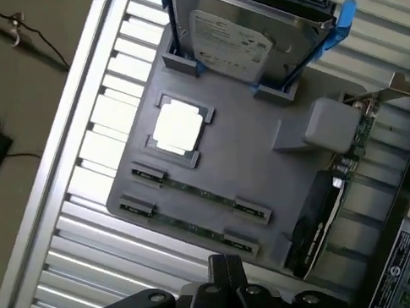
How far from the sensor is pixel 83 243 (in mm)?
354

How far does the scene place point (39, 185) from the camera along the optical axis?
0.347 meters

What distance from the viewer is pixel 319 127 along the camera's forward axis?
20.4 cm

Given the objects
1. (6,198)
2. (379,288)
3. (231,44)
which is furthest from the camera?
(6,198)

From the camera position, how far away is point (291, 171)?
0.340 metres

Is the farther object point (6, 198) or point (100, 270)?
point (6, 198)

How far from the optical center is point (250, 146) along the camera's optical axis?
13.43 inches

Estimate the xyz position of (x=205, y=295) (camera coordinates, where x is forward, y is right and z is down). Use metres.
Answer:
(0.105, 0.000, 0.046)

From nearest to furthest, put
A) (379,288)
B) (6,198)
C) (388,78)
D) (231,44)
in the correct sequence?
(231,44) < (379,288) < (388,78) < (6,198)

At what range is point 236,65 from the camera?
29.6cm

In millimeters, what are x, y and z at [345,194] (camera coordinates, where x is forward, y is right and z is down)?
(264, 111, 33)

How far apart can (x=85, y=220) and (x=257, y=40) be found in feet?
0.829

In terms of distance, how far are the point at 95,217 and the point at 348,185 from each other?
249 millimetres

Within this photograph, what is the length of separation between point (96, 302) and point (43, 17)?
1190 millimetres

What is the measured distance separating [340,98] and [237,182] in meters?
0.125

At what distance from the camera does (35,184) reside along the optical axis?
347 millimetres

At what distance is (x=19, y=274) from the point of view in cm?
34.7

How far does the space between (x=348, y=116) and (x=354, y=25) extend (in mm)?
199

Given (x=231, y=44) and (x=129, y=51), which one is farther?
(x=129, y=51)

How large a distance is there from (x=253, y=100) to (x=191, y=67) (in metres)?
0.074

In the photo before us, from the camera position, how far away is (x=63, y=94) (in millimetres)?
349

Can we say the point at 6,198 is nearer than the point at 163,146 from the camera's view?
No

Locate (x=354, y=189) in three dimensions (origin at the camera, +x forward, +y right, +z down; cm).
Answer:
(35.2, 15.8, 3.7)
